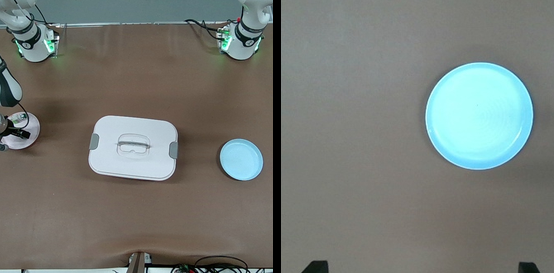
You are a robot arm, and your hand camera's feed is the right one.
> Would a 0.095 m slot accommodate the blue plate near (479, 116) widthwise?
No.
